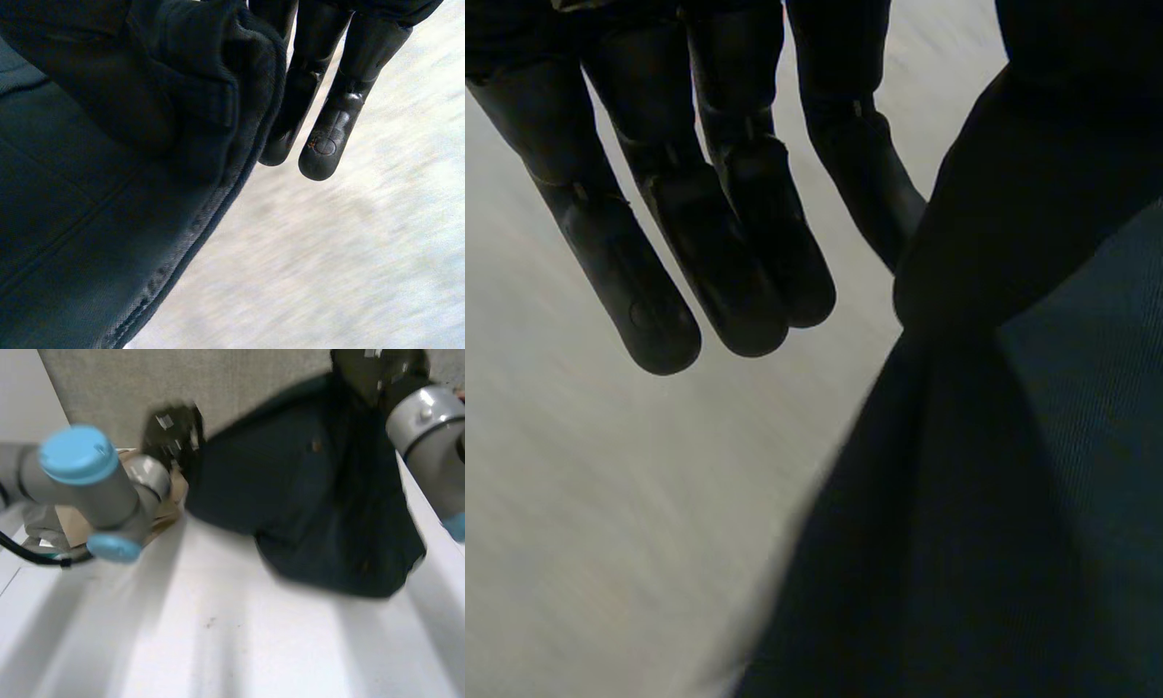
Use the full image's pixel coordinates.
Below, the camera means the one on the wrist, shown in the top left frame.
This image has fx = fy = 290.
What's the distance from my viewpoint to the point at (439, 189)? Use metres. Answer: 0.566 metres
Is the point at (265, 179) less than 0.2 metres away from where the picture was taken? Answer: No
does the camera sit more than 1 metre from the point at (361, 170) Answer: No
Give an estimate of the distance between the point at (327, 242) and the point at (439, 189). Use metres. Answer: 0.246 metres
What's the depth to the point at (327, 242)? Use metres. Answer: 0.568 metres
